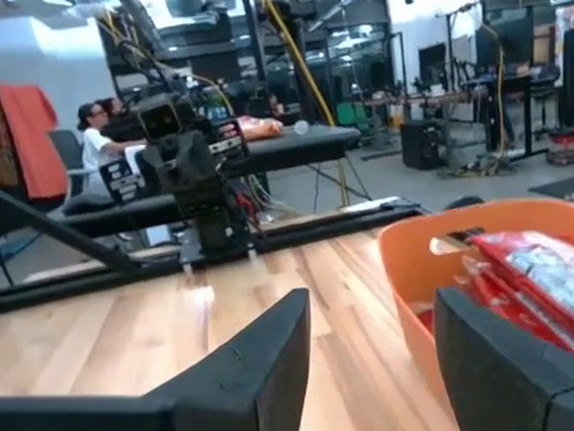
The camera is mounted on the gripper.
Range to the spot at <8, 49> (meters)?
About 4.854 meters.

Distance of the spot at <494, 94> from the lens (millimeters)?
About 4079 millimeters.

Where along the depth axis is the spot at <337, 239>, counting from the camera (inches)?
It's roughly 30.8 inches from the lens.

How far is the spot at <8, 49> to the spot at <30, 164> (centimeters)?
About 129.3 centimeters apart.

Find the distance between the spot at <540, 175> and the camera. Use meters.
It's about 3.736 meters away.

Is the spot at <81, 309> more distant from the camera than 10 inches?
yes

